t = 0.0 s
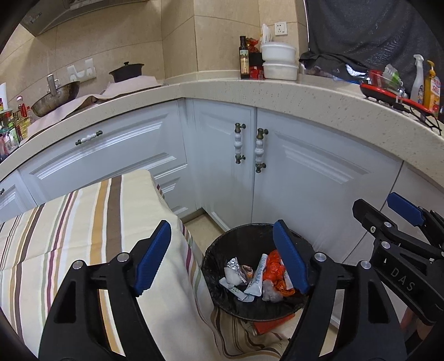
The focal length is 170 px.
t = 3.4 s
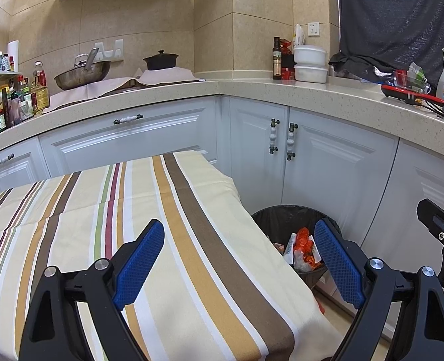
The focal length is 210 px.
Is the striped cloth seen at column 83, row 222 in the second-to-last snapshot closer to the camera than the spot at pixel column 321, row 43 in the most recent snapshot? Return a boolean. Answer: True
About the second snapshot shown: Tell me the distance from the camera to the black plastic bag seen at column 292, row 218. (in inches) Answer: Approximately 23.8 in
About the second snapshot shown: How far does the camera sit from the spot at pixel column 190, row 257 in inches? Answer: Approximately 10.0 in
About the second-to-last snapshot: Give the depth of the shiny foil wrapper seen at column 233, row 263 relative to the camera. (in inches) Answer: Approximately 16.9 in
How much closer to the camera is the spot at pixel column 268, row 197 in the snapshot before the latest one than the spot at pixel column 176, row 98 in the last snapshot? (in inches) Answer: 11.2 in
